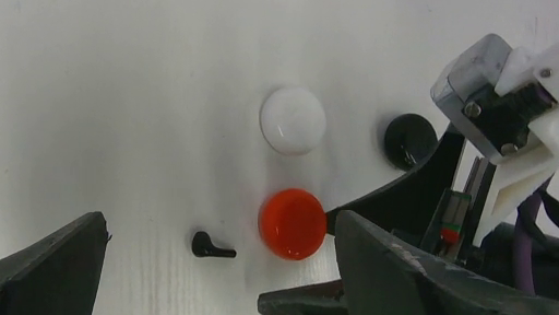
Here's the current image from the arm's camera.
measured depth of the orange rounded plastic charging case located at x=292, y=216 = 0.287 m.
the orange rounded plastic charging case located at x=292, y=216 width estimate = 0.048 m.
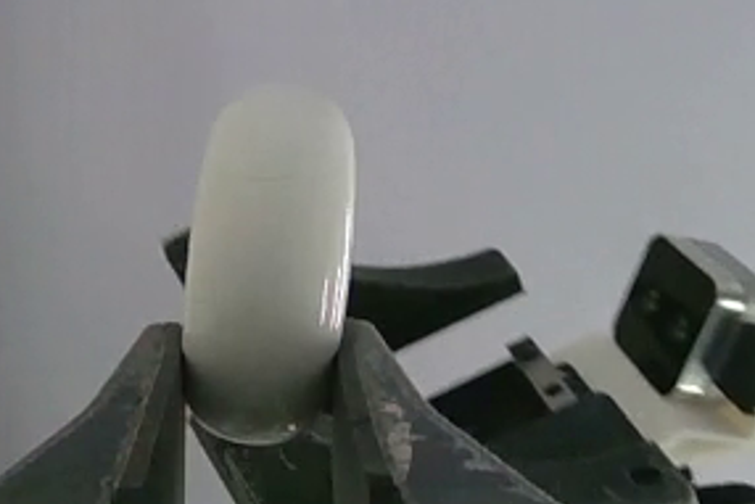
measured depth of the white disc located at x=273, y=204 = 0.129 m.
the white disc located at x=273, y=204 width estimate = 0.021 m.
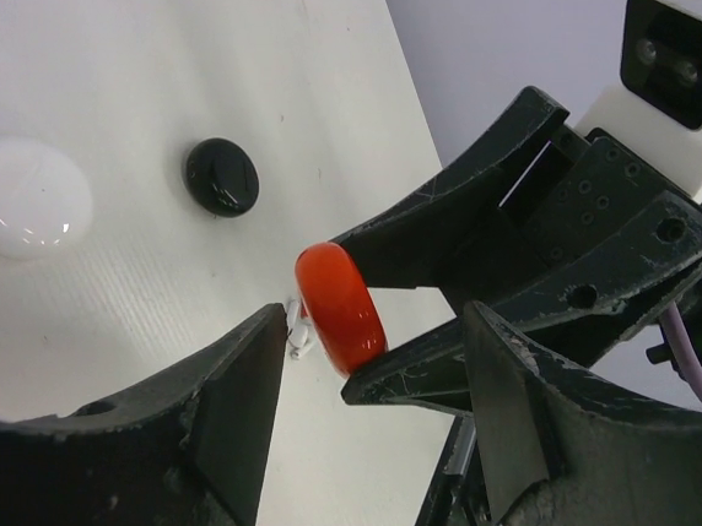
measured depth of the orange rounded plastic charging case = 0.147 m.
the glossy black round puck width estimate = 0.044 m.
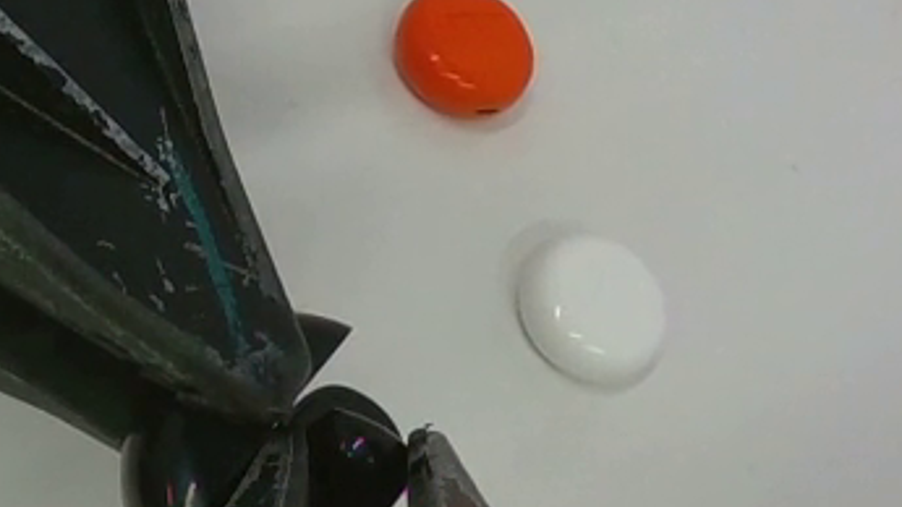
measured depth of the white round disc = 0.315 m.
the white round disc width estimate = 0.047 m.
